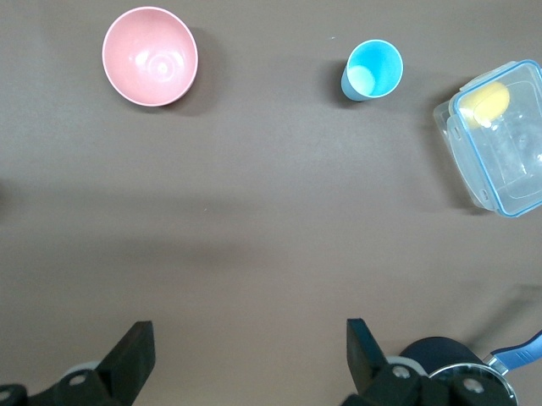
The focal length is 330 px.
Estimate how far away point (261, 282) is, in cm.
55.7
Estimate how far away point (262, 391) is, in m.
0.584
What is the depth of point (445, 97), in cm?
52.5
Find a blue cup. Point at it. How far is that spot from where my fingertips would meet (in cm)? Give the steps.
Where the fingertips would meet: at (251, 323), depth ≈ 16.4 cm
Blue cup: at (373, 71), depth ≈ 50.6 cm
Forward = object depth - fingertip depth = 50.6 - 16.4 = 34.2 cm
Right of the fingertips ≈ 16.7 cm
Down from the fingertips ≈ -26.6 cm
Straight-line distance = sqrt(forward^2 + right^2 + down^2) = sqrt(34.2^2 + 16.7^2 + (-26.6)^2) = 46.4 cm
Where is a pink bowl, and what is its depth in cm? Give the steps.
Position in the image: (149, 52)
Opposite edges: (102, 56), (197, 56)
Size in the image = 197 - 102 = 95 px
Actual size ≈ 13.5 cm
Depth = focal length * actual size / size in the image = 330 * 13.5 / 95 = 46.9 cm
